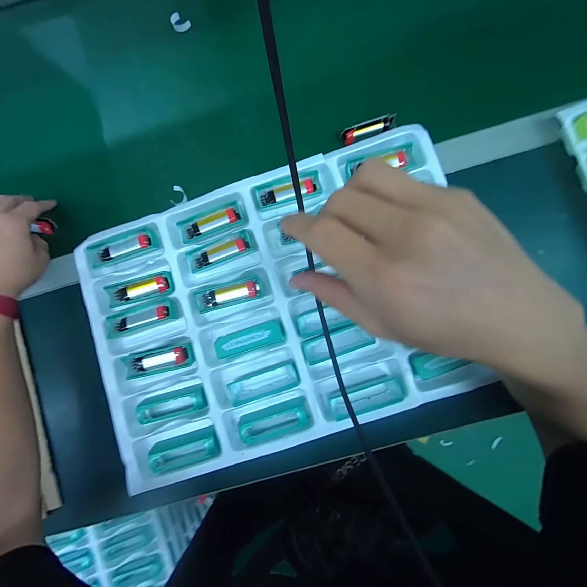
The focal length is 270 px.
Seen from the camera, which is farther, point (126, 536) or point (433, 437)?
point (433, 437)

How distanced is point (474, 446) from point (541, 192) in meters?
1.070

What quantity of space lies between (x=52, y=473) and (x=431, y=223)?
483 millimetres

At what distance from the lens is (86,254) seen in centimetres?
33.3

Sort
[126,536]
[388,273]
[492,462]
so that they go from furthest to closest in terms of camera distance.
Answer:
[492,462], [126,536], [388,273]

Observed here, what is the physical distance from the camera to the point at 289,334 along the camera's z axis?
315 millimetres

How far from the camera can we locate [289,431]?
1.001 feet

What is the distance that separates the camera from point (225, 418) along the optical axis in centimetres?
32.1

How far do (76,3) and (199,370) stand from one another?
564 millimetres

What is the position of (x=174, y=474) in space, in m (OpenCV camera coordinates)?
(-0.137, 0.209, 0.310)

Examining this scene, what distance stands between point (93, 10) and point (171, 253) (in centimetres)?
40.0

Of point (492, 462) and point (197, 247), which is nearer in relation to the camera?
point (197, 247)

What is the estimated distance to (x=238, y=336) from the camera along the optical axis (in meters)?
0.313

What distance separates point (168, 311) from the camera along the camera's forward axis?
327 millimetres

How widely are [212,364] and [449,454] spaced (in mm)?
1153

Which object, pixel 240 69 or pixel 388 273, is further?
pixel 240 69

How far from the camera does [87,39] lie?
395 millimetres

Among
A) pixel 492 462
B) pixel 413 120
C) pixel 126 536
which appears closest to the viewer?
pixel 126 536

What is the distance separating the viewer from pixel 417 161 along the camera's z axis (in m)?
0.319

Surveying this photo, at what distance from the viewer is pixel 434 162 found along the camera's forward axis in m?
0.316

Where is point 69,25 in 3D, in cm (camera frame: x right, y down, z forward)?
(-33.2, -39.5, 39.7)

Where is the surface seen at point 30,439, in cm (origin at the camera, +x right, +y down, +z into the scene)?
(-27.1, 15.0, 27.6)

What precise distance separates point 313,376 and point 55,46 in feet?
1.984
